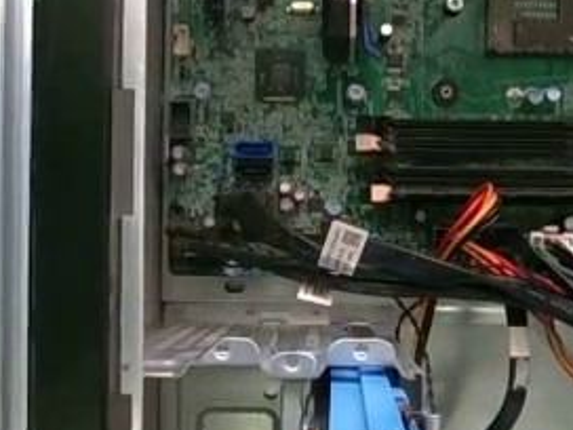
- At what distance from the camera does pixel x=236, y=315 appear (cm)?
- 36.9 centimetres
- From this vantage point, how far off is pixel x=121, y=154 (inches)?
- 8.2 inches
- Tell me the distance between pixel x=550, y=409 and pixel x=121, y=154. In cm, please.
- 24.8 centimetres
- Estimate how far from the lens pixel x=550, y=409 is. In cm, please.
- 36.9 centimetres
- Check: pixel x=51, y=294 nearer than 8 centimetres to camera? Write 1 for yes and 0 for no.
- 0
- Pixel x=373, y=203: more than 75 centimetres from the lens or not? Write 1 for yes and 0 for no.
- 0
